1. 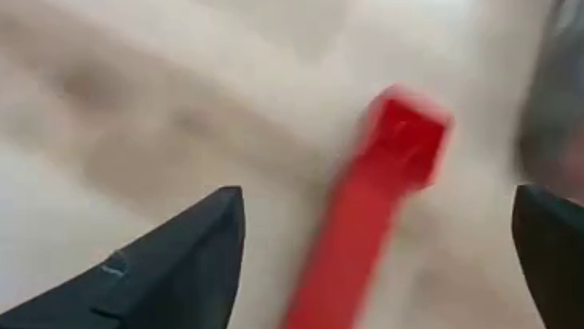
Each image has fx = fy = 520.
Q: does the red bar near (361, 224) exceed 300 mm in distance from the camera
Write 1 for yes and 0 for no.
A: 0
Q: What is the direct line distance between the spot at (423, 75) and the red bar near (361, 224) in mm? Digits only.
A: 83
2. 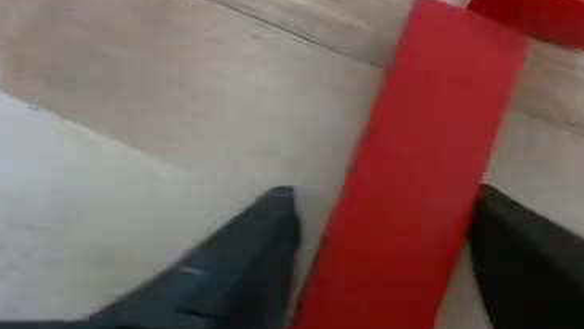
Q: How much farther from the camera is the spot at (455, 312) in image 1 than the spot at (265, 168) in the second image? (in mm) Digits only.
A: 121
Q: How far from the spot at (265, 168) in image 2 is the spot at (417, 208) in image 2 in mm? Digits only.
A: 30
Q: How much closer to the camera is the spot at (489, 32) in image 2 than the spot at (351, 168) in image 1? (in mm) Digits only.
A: 127
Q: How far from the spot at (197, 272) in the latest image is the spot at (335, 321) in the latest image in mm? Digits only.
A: 24
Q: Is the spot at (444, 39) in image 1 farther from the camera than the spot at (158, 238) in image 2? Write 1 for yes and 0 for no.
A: 1
